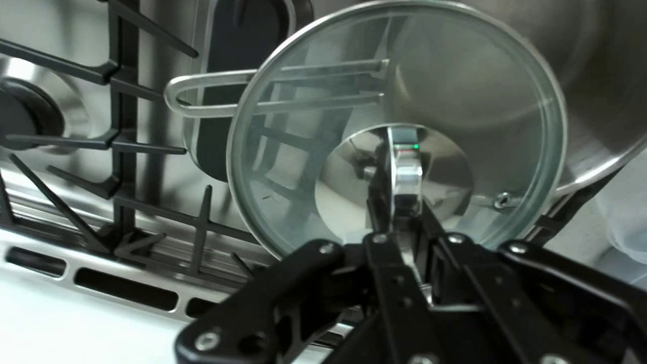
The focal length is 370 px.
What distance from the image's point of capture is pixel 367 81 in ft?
0.57

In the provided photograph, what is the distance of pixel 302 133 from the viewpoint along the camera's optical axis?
18.5 centimetres

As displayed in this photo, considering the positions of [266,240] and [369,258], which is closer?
[369,258]

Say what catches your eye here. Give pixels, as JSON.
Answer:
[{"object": "pot", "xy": [594, 116]}]

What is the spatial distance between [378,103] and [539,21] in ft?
0.73

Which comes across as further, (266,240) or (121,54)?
(121,54)

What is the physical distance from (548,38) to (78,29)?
0.45 metres

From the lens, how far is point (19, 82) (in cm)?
42.0

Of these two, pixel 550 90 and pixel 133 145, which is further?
pixel 133 145

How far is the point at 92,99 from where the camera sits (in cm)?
44.2

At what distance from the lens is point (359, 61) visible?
0.17 m

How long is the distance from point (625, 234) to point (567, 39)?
273 millimetres

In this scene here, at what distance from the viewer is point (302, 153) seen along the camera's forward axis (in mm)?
189

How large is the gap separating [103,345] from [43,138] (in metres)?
0.28

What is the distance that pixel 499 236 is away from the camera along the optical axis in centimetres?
19.8

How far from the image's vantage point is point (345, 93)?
0.18m

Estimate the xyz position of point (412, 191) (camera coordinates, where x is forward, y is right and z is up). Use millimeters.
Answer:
(155, 36, -4)

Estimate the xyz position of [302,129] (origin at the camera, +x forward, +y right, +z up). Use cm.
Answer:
(18.4, -1.2, 2.7)
